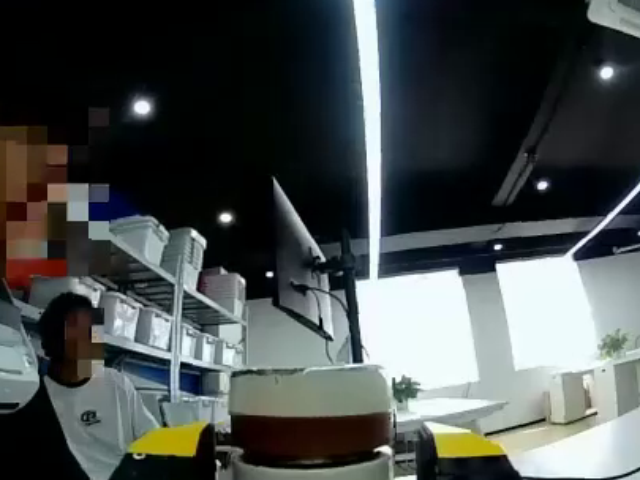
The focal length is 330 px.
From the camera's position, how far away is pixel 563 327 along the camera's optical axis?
3.930 metres

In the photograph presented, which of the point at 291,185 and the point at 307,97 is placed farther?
the point at 291,185

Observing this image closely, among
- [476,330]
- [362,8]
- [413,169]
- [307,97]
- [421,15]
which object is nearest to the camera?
[362,8]

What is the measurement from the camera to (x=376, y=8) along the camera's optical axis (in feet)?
4.503

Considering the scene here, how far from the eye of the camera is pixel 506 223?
12.798ft

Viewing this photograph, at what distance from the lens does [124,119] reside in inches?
90.88

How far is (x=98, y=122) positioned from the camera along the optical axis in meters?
2.268

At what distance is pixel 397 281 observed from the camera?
475.3cm

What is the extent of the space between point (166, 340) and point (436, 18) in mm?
2803

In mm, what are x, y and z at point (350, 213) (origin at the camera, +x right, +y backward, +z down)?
(340, -3773, -299)

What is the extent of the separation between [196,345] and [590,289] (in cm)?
563.5

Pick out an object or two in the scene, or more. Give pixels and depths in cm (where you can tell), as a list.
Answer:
- cup lid (312, 392)
- monitor (304, 266): 92.6 cm

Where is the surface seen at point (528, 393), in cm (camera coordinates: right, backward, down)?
(291.7, -358.2, 203.0)

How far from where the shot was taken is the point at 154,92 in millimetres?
2146

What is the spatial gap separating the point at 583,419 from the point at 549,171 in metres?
3.114

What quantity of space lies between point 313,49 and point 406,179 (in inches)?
70.69

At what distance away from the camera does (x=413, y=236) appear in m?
4.111

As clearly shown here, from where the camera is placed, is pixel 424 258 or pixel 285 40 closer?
pixel 285 40
